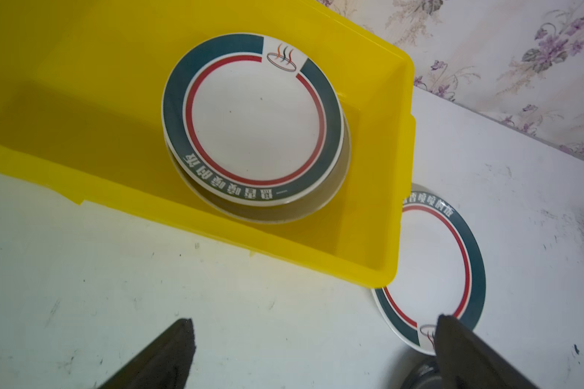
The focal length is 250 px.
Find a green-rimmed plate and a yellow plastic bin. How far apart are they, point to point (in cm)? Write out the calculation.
Green-rimmed plate: pixel (252, 118), depth ≈ 26.5 cm
Yellow plastic bin: pixel (81, 85), depth ≈ 24.5 cm
Difference in the image plane ≈ 16.5 cm
Depth difference = 26.5 - 24.5 = 2.0 cm
Distance = sqrt(difference in the image plane^2 + depth difference^2) = sqrt(16.5^2 + 2.0^2) = 16.6 cm
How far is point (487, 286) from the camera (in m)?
0.352
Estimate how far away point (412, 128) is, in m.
0.251
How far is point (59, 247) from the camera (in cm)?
20.8
